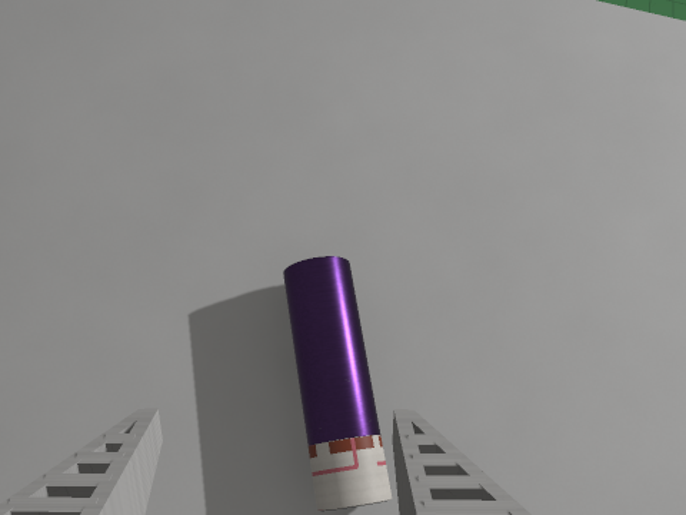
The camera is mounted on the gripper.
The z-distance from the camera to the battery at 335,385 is 18.0 cm.
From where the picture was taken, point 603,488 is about 20.1 cm away.
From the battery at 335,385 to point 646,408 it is 10.3 cm.
